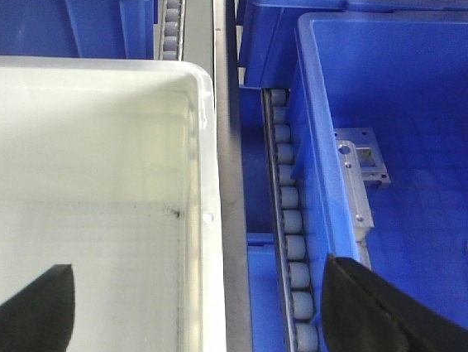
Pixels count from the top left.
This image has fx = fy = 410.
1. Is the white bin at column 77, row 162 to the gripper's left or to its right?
Left
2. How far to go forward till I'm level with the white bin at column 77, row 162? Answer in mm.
Roughly 310 mm
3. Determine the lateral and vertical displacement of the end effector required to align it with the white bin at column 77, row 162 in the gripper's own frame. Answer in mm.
Left 130 mm, down 67 mm
